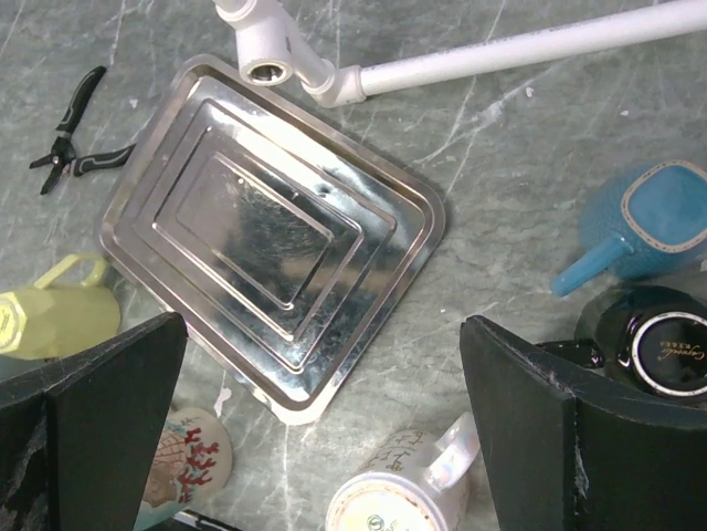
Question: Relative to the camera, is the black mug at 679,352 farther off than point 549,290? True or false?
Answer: false

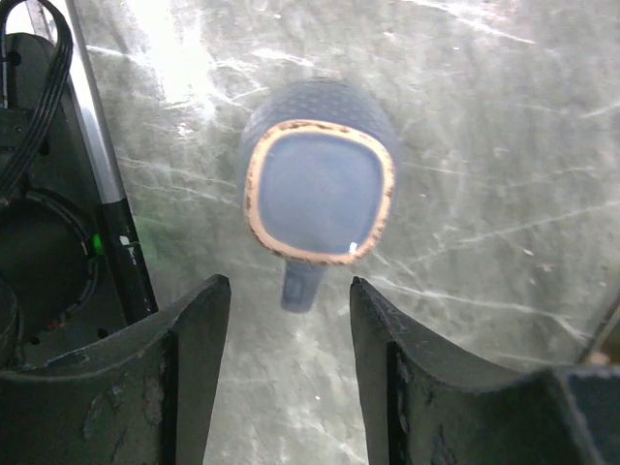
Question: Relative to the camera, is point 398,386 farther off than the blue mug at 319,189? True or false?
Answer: false

